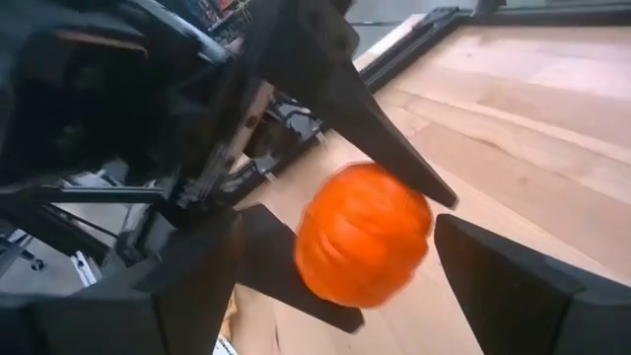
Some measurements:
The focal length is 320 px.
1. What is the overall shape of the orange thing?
Roundish, with bumpy ridges
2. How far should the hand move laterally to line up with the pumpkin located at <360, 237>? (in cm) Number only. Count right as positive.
0.4
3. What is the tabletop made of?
Light-colored wood
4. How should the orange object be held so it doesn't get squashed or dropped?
Gently but firmly, from opposite sides
